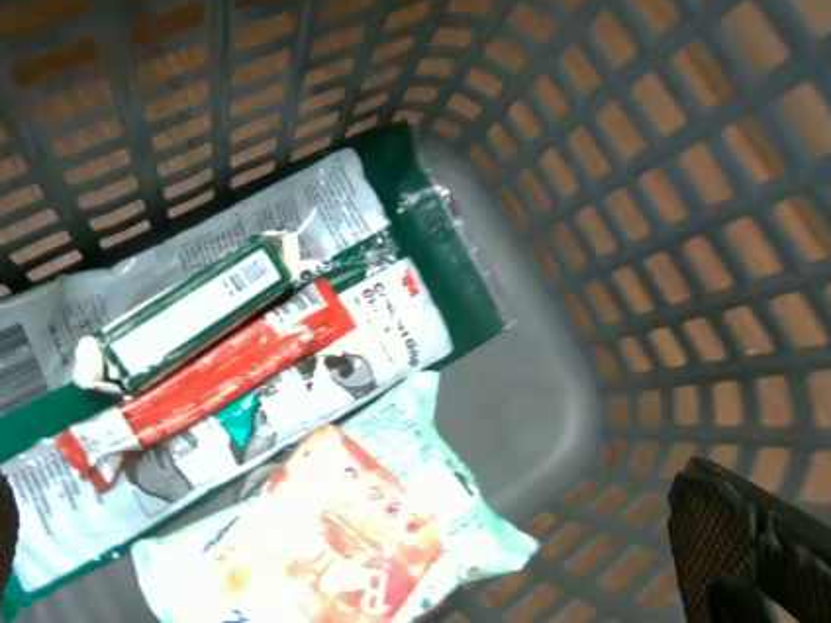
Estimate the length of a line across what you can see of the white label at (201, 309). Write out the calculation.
Physical size ≈ 8.4 cm
Endpoints: (118, 362), (275, 264)
Apparent size = √((275 − 118)² + (362 − 264)²) = 185 px
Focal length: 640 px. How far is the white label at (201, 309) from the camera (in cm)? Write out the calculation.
Depth = focal length × physical size / apparent size = 640 × 8.4 / 185 = 29.1 cm
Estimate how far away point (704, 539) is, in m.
0.082
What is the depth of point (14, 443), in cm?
28.0
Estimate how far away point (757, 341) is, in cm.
27.0
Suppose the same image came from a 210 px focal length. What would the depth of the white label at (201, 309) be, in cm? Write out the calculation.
Depth = focal length × physical size / apparent size = 210 × 8.4 / 185 = 9.5 cm
